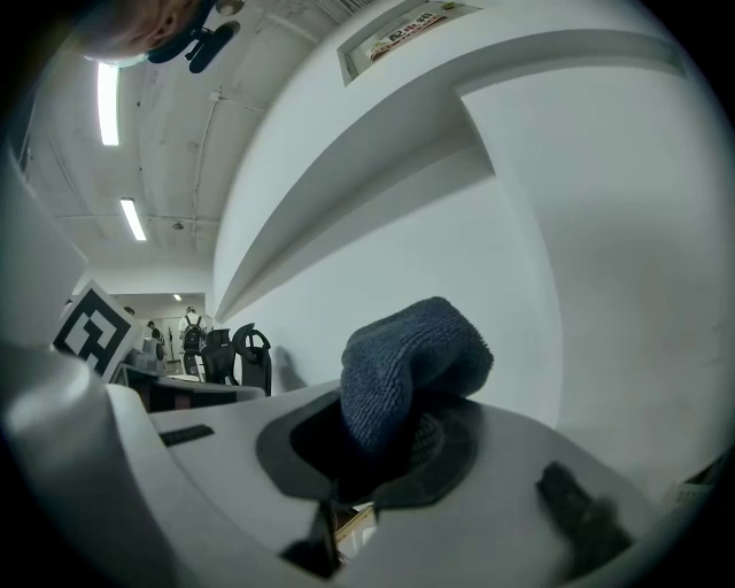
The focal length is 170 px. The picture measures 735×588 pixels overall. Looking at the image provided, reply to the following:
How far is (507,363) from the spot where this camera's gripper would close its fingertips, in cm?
29.9

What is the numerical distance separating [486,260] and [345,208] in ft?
1.386

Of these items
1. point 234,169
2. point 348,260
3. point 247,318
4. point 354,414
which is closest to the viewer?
point 354,414

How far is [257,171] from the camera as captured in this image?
70.7 centimetres

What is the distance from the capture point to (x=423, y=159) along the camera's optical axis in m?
0.339

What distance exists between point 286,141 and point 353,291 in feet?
1.993

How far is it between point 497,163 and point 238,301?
2.134 metres

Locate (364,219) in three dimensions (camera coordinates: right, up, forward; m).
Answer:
(-0.017, 0.205, 0.456)

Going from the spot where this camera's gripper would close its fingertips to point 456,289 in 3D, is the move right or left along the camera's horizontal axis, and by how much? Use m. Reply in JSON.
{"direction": "right", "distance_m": 0.172}

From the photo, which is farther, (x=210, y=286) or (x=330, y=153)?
(x=210, y=286)

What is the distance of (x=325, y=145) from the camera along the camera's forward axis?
307mm

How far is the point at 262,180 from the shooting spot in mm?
616

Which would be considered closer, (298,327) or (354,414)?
(354,414)

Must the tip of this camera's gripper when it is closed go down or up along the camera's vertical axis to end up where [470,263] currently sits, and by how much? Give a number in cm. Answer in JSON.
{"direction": "up", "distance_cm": 11.0}

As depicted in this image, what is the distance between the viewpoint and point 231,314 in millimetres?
1928

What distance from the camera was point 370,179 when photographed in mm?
438

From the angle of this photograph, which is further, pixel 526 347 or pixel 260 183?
pixel 260 183

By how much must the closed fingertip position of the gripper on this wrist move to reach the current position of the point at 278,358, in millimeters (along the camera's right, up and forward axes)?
(-522, -319, 786)

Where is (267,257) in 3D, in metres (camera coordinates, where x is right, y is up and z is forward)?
(-0.549, 0.192, 0.828)

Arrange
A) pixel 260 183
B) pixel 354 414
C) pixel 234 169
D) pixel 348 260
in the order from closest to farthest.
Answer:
pixel 354 414 → pixel 348 260 → pixel 260 183 → pixel 234 169

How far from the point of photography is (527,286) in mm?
233

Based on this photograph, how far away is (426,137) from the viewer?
1.000ft

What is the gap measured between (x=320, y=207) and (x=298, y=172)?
15.3 cm

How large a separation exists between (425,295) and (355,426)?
0.323 meters

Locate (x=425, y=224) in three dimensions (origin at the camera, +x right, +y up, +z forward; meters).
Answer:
(0.118, 0.150, 0.350)

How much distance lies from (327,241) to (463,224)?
1.372 ft

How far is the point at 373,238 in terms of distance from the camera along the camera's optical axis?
438 mm
